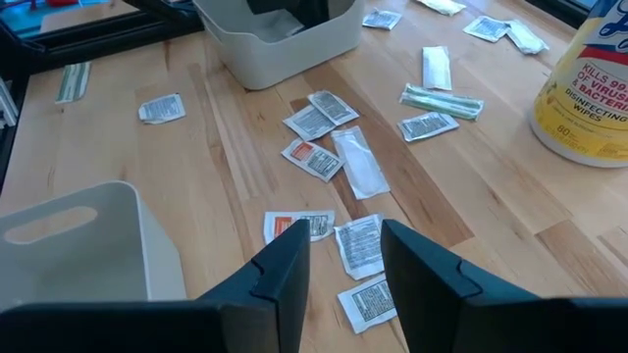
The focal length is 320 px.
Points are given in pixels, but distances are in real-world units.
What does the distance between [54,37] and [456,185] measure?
1.938 feet

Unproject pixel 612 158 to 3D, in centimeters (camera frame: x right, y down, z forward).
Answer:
(26.5, -1.6, 28.5)

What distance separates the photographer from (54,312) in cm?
3.5

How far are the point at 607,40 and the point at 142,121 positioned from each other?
45.2cm

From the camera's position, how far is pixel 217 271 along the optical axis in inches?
10.41

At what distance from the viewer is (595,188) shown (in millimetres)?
289

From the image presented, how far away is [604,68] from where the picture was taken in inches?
9.58

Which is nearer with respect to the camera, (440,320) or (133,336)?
(133,336)

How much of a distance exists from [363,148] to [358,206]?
2.74 inches

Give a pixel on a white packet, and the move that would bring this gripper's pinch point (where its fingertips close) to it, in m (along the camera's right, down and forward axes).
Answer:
(358, 244), offset (0.022, 0.040, 0.161)

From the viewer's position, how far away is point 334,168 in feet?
1.04

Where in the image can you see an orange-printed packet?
(281,225)

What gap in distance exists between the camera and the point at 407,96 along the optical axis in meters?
0.37

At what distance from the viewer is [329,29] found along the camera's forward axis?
388 millimetres

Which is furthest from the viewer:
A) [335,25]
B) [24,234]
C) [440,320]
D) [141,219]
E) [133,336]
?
[335,25]

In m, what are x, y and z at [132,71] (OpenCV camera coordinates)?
(-0.261, -0.147, 0.440)

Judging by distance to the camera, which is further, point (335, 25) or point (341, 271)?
point (335, 25)

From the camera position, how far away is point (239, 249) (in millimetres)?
275

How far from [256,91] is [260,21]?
142mm
